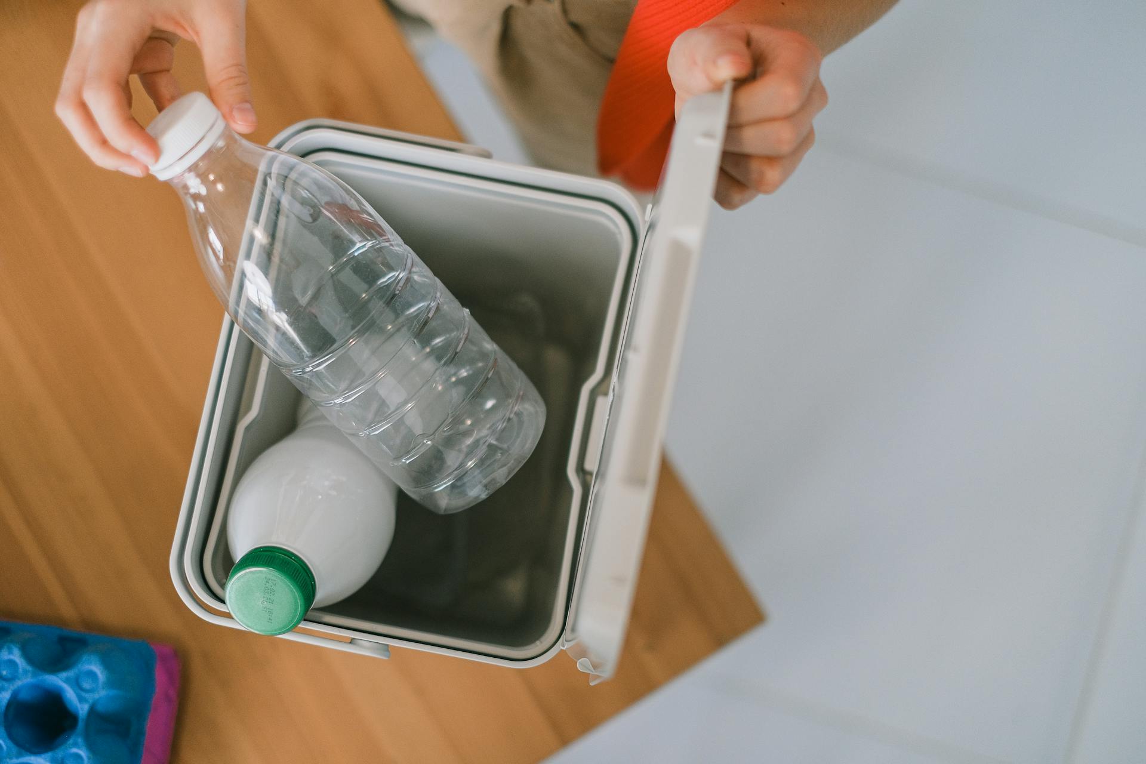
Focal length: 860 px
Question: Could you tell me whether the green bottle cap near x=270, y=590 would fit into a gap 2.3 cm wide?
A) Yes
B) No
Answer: B)

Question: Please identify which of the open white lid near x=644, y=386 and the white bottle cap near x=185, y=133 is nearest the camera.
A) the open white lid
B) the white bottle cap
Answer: A)

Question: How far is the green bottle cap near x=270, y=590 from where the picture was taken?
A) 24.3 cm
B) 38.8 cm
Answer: B)

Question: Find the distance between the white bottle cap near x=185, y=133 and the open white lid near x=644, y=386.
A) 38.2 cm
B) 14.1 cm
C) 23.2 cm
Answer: C)

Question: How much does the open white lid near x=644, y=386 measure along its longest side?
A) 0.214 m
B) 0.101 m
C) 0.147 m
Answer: A)

